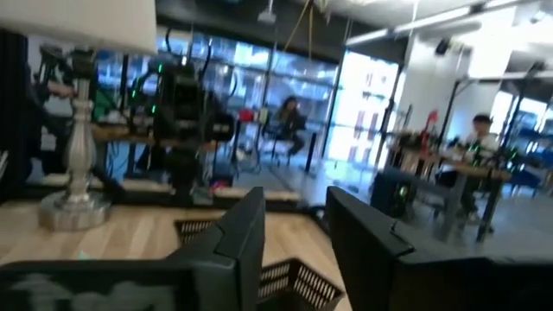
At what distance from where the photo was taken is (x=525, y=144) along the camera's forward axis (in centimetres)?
367.1

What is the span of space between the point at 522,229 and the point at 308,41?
4131 mm

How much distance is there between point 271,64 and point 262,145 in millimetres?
1269

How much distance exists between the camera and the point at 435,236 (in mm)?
3164

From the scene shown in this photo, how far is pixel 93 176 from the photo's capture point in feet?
2.110

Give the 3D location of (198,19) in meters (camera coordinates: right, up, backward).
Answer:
(-1.083, 1.928, -3.984)

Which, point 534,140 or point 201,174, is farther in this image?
point 534,140

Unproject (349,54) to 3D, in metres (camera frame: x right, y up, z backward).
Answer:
(1.214, 1.623, -4.550)

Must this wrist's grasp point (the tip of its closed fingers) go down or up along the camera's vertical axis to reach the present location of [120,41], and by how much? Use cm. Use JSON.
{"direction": "up", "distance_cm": 21.1}

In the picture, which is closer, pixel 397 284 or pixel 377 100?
pixel 397 284

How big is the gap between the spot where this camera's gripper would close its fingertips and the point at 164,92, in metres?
0.509

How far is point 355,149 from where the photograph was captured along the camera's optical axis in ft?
15.742

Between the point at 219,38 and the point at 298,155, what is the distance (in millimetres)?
2183

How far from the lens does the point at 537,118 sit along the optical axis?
3658 millimetres

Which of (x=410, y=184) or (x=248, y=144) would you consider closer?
(x=410, y=184)

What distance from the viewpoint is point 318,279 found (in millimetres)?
458

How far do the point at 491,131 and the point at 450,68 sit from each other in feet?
4.276

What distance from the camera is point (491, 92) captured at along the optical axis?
3629 mm

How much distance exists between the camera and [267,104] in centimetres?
445.2

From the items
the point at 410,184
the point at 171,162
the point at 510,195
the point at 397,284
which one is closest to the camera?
the point at 397,284

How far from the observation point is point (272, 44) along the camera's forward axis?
169.29 inches

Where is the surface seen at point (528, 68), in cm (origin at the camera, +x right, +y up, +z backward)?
(327.4, 111.4, -359.6)

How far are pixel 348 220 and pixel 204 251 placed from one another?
0.049 m

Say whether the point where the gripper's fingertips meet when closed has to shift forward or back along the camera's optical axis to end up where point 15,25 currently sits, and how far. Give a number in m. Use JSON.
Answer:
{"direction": "forward", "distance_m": 0.300}

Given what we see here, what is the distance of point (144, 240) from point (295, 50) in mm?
4272

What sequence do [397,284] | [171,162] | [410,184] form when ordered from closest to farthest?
[397,284], [171,162], [410,184]

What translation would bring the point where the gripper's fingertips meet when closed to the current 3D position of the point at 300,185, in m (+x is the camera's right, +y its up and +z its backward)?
(0.344, -0.398, -3.790)
